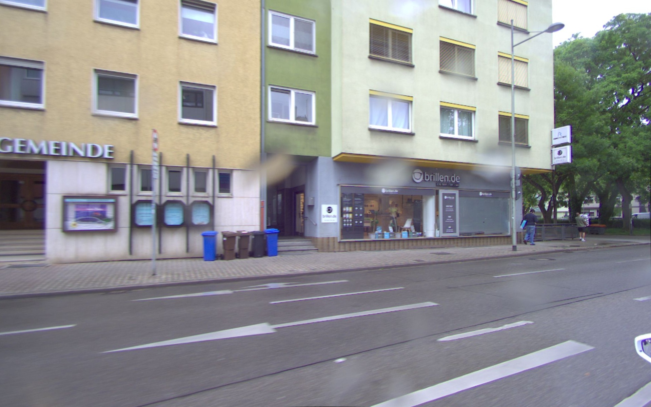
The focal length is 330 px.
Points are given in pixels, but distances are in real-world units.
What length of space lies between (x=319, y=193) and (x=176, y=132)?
5691 mm

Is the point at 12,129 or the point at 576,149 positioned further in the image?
the point at 576,149

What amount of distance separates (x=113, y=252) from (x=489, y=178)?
16988mm

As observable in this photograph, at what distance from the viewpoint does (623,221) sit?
1196 inches

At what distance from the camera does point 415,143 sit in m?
14.4

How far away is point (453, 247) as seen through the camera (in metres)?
14.9

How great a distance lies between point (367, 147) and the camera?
13.5 m

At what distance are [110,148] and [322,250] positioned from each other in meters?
8.05

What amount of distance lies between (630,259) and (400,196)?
44.3 ft

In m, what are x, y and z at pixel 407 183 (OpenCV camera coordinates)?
(3.65, -0.97, 15.34)

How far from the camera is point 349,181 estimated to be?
14.2 metres

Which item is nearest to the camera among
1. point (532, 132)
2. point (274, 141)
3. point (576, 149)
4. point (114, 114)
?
point (114, 114)

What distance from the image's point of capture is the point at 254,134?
12.6 m

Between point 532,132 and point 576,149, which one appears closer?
point 532,132

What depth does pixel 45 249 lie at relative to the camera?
33.2 feet

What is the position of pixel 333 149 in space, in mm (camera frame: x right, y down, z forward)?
(223, -2190, 13530)

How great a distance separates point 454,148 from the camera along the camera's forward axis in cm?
1523

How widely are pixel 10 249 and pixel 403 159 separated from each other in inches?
580

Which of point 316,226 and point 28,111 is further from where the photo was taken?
point 316,226

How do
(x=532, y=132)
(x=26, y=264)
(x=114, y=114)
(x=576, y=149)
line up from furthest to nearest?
(x=576, y=149), (x=532, y=132), (x=114, y=114), (x=26, y=264)

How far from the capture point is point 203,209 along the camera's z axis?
1187 cm

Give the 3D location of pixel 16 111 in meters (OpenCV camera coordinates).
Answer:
(-9.23, -2.70, 9.89)

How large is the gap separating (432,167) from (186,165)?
35.6 ft
